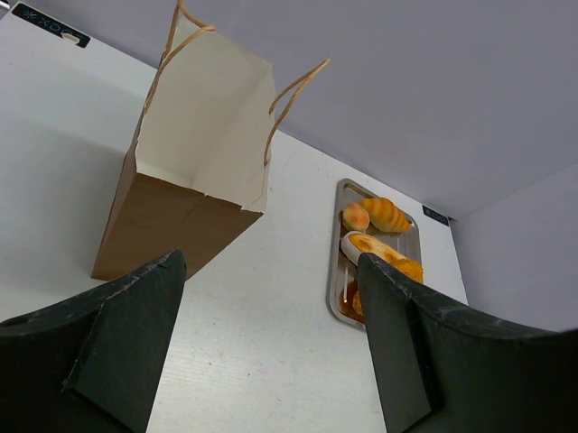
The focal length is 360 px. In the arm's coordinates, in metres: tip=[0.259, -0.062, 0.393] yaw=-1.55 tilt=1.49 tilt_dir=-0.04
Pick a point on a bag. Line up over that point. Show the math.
Bag: pixel (167, 205)
Going straight down, the gripper lands at: (102, 382)
Offset right in the picture: about -0.018 m (measured parallel to the ground, though from here the point appears right of the landing spot)
Offset up in the picture: about 0.108 m
Picture right, in the arm's axes = (cos(yaw), sin(yaw)) = (cos(-1.55), sin(-1.55)) = (0.021, -1.000)
Picture up, in the arm's axes = (-sin(yaw), cos(yaw)) = (1.000, 0.021)
Move = offset right * picture right + offset up * picture up = -0.018 * (0.021, -1.000) + 0.108 * (1.000, 0.021) = (0.108, 0.020) m
New position = tip + move = (0.259, -0.062) + (0.108, 0.020) = (0.367, -0.042) m
Distance to move = sqrt(0.108^2 + 0.020^2) = 0.110 m
Already lined up (within 0.02 m)? 0.110 >= 0.02, so no
